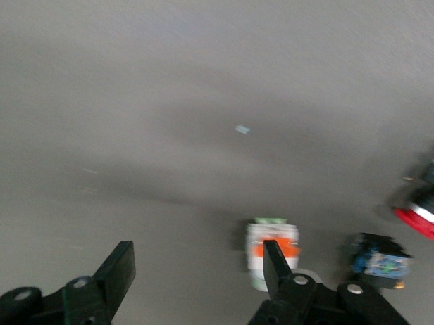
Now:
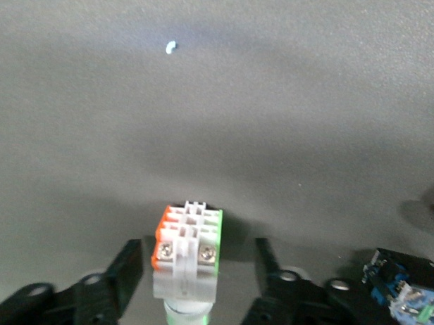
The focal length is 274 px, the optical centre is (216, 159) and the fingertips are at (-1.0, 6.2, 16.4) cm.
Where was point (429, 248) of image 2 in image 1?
[389, 230]
